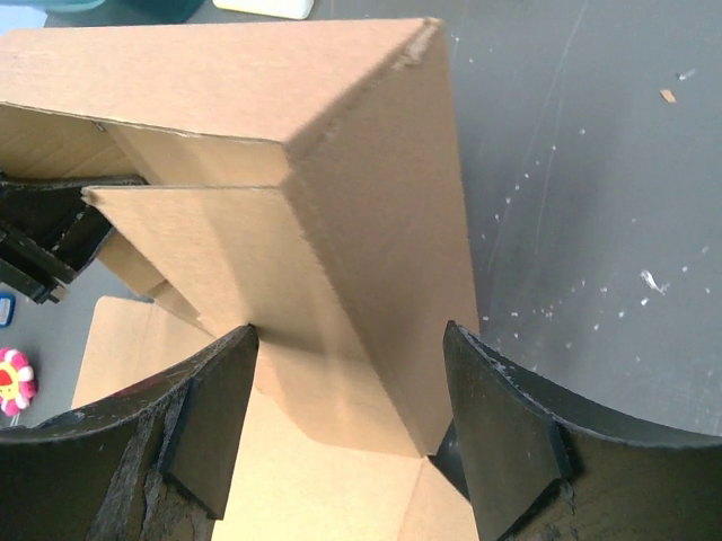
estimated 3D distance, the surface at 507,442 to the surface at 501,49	258 millimetres
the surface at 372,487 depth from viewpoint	254 millimetres
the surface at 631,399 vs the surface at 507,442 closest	the surface at 507,442
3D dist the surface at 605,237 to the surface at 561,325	50 millimetres
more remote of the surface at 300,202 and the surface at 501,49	the surface at 501,49
